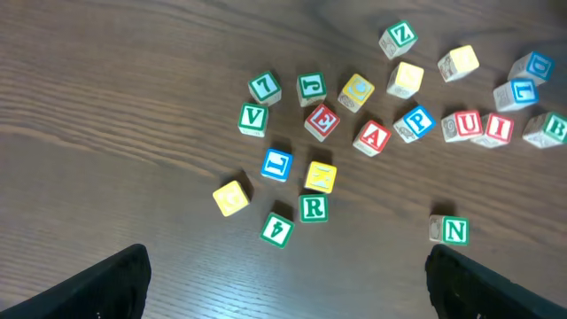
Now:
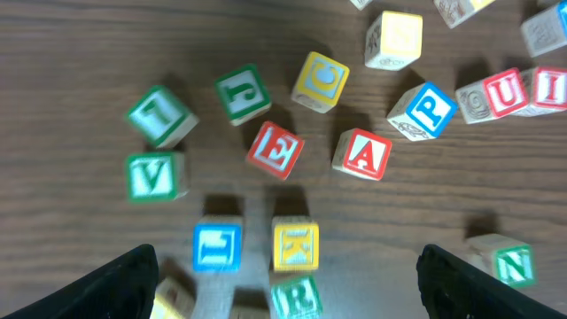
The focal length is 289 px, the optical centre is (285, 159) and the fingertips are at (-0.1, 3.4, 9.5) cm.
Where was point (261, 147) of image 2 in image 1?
[315, 116]
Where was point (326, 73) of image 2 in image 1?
[361, 86]
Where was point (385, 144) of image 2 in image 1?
[387, 133]
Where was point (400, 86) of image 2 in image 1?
[406, 108]
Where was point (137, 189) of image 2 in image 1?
[244, 120]
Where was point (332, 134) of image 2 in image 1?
[357, 126]
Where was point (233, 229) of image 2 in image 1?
[288, 156]
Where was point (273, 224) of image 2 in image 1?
[310, 164]
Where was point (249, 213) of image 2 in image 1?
[296, 158]
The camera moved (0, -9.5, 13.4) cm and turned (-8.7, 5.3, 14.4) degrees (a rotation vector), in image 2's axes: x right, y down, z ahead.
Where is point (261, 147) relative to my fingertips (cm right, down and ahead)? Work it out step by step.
Same point in image 1: (315, 116)
Lens distortion: small
Without the rotation = (315, 116) rotated by (8.7, -5.3, -14.4) degrees = (271, 67)
Parallax in y = 67 - 147 = -80 px
Pixels from centre = 67 - 159 = -92 px
Depth = (focal length * move down - pixels from centre * move ahead) / parallax = (289 * (-9.5) - (-92) * 13.4) / (-80) = (-2745.5 - (-1232.8)) / (-80) = -1512.7 / (-80) = 18.9 cm
Right of the camera = (x - centre x) * depth / focal length = (261 - 285) * 18.9 / 289 = -1.6 cm
Down from the camera = (y - centre y) * depth / focal length = (147 - 159) * 18.9 / 289 = -0.8 cm
From the fingertips = (right, down, depth) - fingertips = (-1.6, -0.8, 18.9) - (-0.1, 3.4, 9.5) = (-1.5, -4.2, 9.4) cm
Between the fingers? no
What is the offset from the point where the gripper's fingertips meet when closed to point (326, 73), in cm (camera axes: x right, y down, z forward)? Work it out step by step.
Same point in image 1: (361, 86)
Lens distortion: small
Without the rotation = (361, 86) rotated by (8.7, -5.3, -14.4) degrees = (310, 25)
Parallax in y = 25 - 73 = -48 px
Pixels from centre = 25 - 159 = -134 px
Depth = (focal length * move down - pixels from centre * move ahead) / parallax = (289 * (-9.5) - (-134) * 13.4) / (-48) = (-2745.5 - (-1795.6)) / (-48) = -949.9 / (-48) = 19.8 cm
Right of the camera = (x - centre x) * depth / focal length = (326 - 285) * 19.8 / 289 = 2.8 cm
Down from the camera = (y - centre y) * depth / focal length = (73 - 159) * 19.8 / 289 = -5.9 cm
From the fingertips = (right, down, depth) - fingertips = (2.8, -5.9, 19.8) - (-0.1, 3.4, 9.5) = (2.9, -9.3, 10.3) cm
Between the fingers? no
